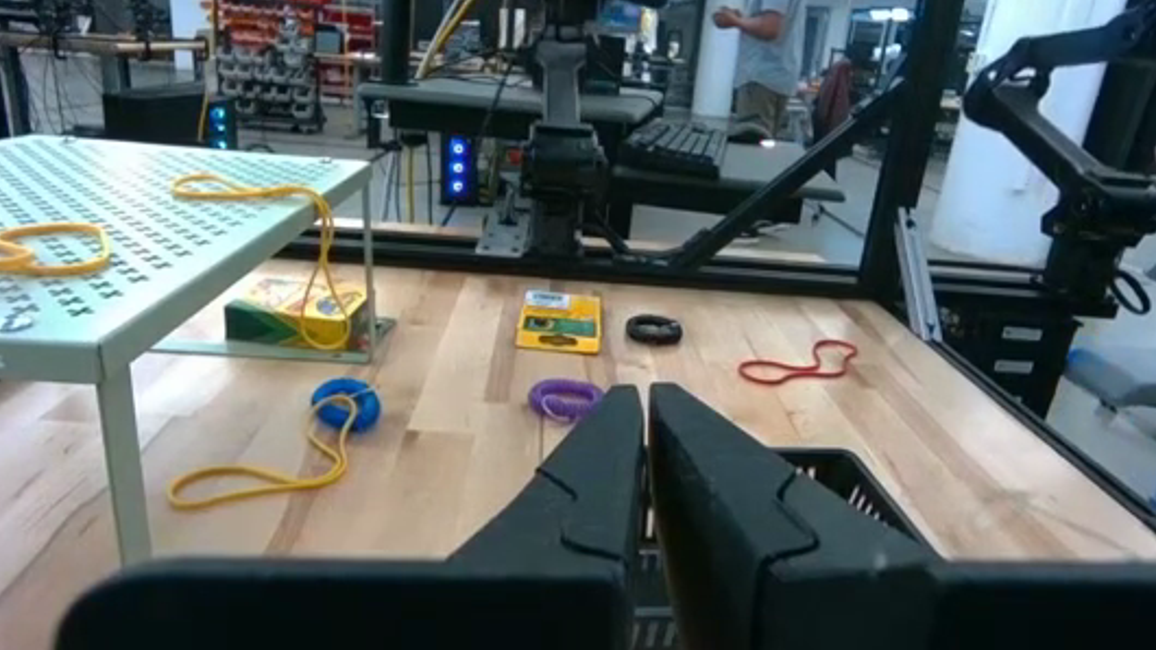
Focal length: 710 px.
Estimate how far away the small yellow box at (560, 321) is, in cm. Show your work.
Real span ≈ 7.3 cm
Edges: (521, 318), (601, 326)
Span in the image = √((601 - 521)² + (326 - 318)²) = 80 px
Depth = focal length · real span / span in the image = 710 · 7.3 / 80 = 64.8 cm
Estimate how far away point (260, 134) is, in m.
4.115
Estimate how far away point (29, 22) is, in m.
3.776
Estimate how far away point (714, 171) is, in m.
1.124
